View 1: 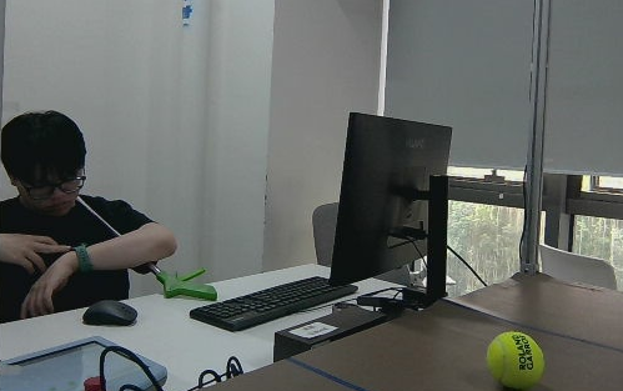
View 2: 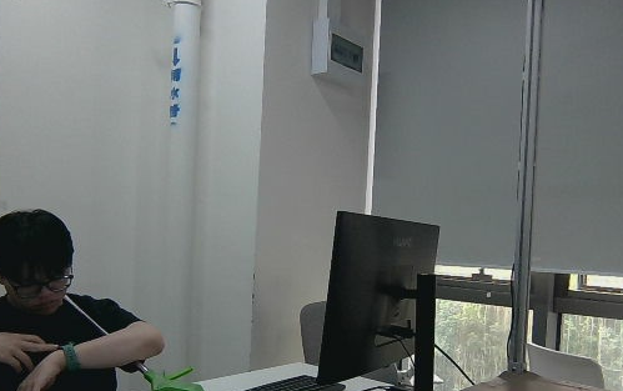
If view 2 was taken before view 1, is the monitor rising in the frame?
yes
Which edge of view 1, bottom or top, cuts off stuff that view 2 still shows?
top
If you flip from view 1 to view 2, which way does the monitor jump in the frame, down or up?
down
